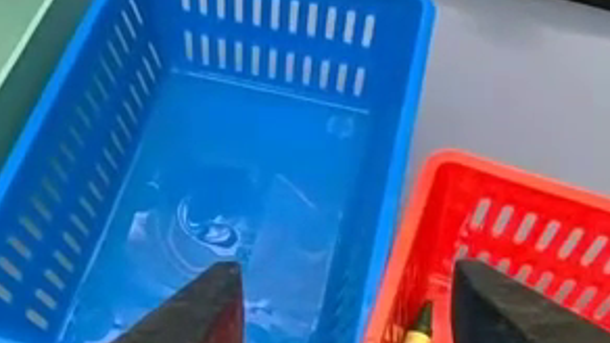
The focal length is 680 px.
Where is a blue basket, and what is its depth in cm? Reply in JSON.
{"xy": [212, 149], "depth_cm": 26.5}
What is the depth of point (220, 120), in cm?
27.1
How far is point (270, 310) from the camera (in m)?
0.23
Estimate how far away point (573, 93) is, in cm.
28.4
